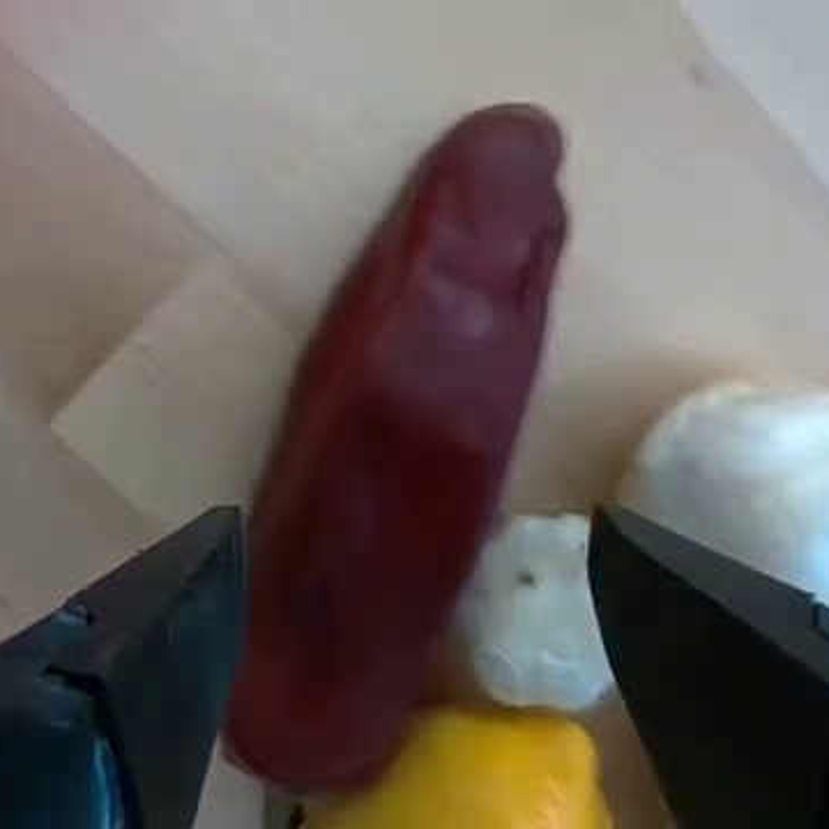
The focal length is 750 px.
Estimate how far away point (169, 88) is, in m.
0.139
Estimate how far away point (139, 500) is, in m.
0.149
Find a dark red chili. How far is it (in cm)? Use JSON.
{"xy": [408, 507], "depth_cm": 12.0}
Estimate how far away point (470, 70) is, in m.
0.142
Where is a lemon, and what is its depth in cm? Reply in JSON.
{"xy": [457, 791], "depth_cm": 12.0}
